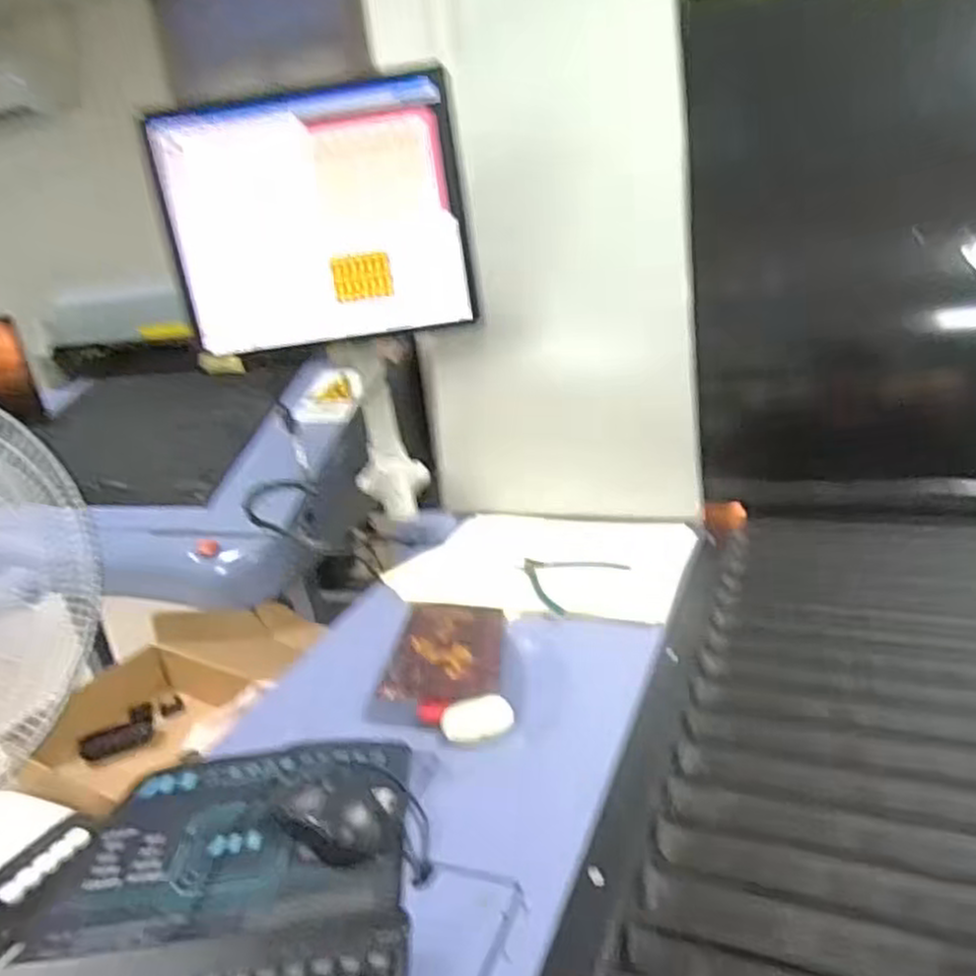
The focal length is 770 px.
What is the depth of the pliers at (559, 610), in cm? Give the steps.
Edges: (522, 564), (630, 569)
Real size across the view ≈ 13.0 cm
Size in the image = √((630 − 522)² + (569 − 564)²) = 108 px
Depth = focal length × real size / size in the image = 770 × 13.0 / 108 = 92.7 cm
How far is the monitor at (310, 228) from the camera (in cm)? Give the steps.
Edges: (167, 238), (463, 188)
Real size across the view ≈ 36.6 cm
Size in the image = √((463 − 167)² + (238 − 188)²) = 300 px
Depth = focal length × real size / size in the image = 770 × 36.6 / 300 = 93.9 cm
